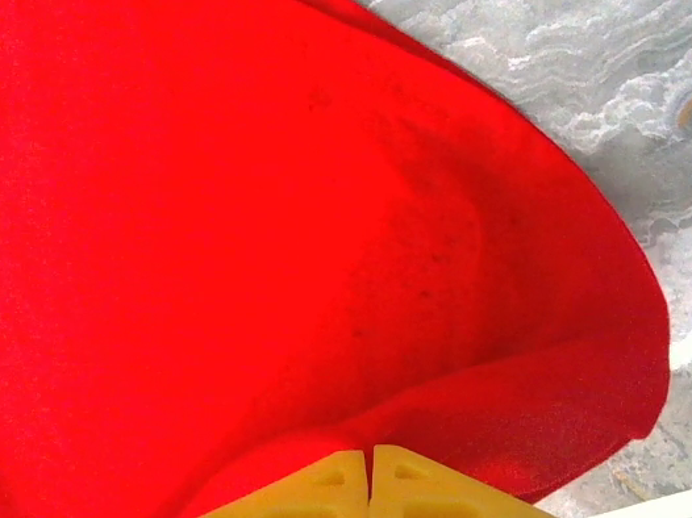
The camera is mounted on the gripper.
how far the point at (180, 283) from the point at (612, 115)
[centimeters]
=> Approximately 18.2 centimeters
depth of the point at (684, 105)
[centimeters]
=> Approximately 13.9 centimeters
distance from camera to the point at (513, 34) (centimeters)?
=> Approximately 15.7 centimeters
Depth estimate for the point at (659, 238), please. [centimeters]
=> Approximately 15.1 centimeters
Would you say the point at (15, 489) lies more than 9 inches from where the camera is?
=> Yes
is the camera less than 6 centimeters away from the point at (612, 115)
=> No
